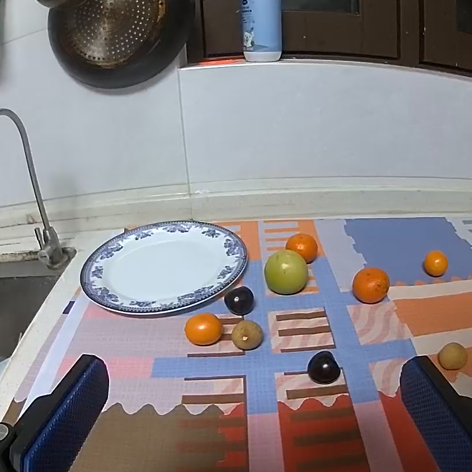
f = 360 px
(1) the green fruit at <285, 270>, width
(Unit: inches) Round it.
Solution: 2
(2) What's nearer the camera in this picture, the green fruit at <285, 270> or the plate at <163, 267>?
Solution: green fruit
